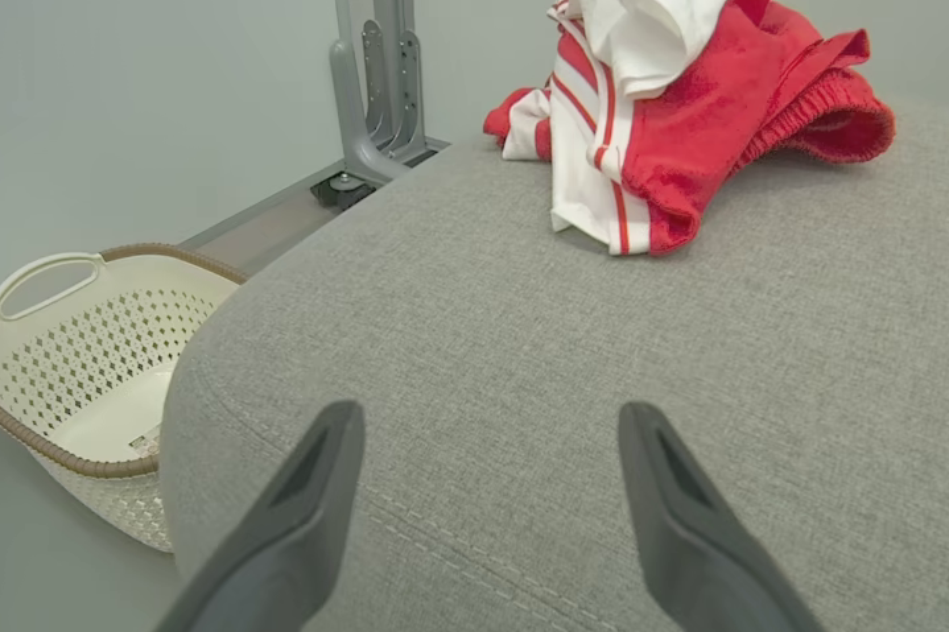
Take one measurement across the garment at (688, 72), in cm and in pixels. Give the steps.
Real size ≈ 16.7 cm
Endpoints: (506, 157), (804, 19)
Size in pixels = √((804 - 506)² + (157 - 19)²) = 328 px
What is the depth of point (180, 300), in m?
0.686
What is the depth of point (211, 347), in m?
0.287
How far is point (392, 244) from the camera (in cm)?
31.0
